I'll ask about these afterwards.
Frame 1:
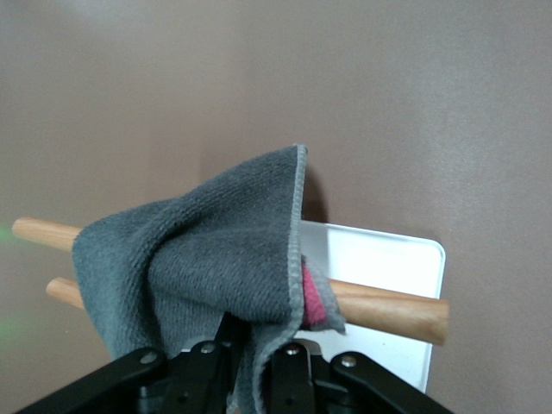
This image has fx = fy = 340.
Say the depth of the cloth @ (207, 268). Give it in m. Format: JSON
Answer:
{"answer_m": 0.128}
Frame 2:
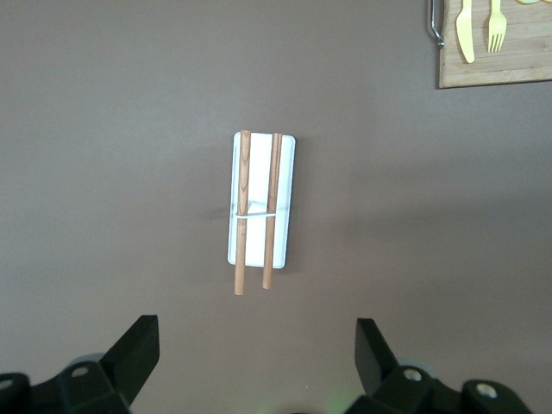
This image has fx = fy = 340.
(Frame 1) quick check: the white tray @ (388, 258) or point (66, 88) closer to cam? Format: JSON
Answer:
{"answer": "white tray @ (388, 258)"}
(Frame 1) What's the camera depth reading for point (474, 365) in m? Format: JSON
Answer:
{"answer_m": 0.208}
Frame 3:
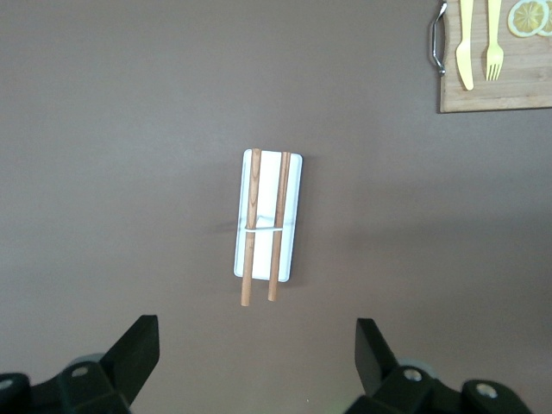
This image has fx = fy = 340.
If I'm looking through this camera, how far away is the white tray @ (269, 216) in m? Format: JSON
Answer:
{"answer_m": 0.563}
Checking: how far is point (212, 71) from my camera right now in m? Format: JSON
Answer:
{"answer_m": 0.596}
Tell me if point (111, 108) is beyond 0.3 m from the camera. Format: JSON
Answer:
{"answer": true}
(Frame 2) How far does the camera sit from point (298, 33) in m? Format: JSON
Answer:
{"answer_m": 0.551}
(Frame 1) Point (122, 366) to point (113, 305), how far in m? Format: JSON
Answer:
{"answer_m": 0.039}
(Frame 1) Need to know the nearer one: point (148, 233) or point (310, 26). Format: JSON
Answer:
{"answer": "point (148, 233)"}
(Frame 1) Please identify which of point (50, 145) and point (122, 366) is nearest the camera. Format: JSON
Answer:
{"answer": "point (122, 366)"}
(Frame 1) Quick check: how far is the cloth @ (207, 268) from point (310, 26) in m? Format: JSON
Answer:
{"answer_m": 0.248}
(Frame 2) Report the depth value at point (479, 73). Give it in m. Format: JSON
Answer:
{"answer_m": 0.540}
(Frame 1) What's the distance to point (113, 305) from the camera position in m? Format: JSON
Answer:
{"answer_m": 0.140}
